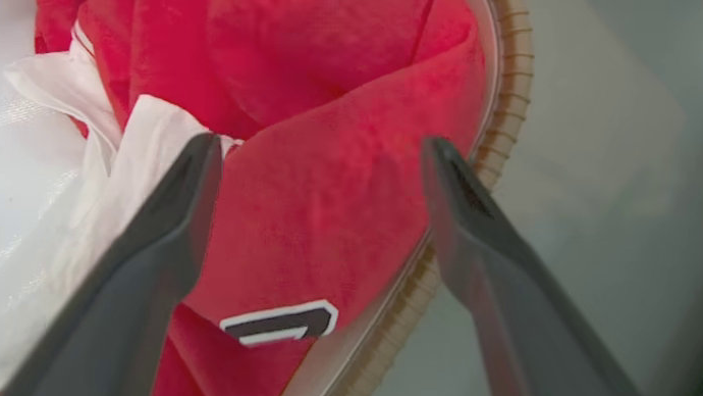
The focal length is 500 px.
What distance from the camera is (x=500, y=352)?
0.076 m

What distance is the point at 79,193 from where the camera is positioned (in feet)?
0.782

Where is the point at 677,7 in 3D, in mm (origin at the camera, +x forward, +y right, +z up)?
(374, 248, 145)

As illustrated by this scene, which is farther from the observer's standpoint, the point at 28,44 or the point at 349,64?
the point at 28,44

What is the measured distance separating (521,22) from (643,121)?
9.48 inches

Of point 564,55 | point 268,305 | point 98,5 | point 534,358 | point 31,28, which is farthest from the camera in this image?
point 564,55

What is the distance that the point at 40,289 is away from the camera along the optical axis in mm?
233

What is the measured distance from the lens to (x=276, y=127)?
158 millimetres

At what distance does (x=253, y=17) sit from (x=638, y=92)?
0.314m

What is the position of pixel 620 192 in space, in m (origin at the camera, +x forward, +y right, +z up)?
(0.364, 0.189, 0.006)

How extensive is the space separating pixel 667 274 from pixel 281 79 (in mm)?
322

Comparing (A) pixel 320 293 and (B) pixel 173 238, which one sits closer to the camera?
(B) pixel 173 238

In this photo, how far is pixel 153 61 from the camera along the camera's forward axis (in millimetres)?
193

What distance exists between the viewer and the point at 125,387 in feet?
0.211

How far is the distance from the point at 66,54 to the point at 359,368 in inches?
7.99

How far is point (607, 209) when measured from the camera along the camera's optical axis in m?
0.363

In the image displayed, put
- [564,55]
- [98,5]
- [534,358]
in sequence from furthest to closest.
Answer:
[564,55]
[98,5]
[534,358]

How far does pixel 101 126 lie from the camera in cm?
23.8

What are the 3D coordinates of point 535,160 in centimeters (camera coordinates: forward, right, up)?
(35.2, 12.7, 2.7)

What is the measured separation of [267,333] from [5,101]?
0.187 metres

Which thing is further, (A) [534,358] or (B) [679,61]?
(B) [679,61]

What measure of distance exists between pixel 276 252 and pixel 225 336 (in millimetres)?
38

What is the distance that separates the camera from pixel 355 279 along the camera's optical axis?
16.3cm
